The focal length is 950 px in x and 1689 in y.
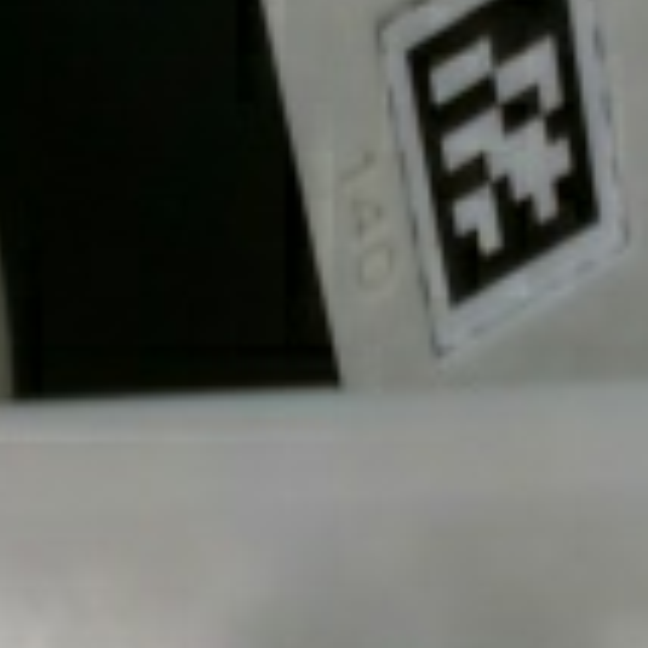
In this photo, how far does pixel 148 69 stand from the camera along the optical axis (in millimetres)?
125

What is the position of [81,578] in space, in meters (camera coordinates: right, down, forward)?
(-0.018, 0.010, 0.070)

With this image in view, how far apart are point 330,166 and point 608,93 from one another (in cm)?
3.5

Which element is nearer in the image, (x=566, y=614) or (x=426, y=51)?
(x=566, y=614)

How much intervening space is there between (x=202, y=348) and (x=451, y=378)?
34 millimetres

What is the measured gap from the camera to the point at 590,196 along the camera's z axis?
121 millimetres

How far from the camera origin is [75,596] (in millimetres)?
70

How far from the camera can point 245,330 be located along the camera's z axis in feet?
0.433

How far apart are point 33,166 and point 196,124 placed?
0.022 meters

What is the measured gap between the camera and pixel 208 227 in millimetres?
129

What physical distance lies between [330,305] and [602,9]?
0.130 feet

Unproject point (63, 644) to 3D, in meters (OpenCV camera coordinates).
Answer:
(-0.019, 0.013, 0.071)

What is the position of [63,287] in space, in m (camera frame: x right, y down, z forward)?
(-0.035, -0.003, 0.129)

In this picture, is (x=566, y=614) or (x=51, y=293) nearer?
(x=566, y=614)

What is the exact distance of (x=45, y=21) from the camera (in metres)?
0.124

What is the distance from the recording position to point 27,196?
127mm

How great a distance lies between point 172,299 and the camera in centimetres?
13.1

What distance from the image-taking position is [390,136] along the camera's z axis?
119 mm

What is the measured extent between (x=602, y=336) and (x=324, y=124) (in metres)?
0.040

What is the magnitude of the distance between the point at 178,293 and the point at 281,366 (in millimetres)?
15

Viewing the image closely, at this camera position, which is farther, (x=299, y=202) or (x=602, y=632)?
(x=299, y=202)
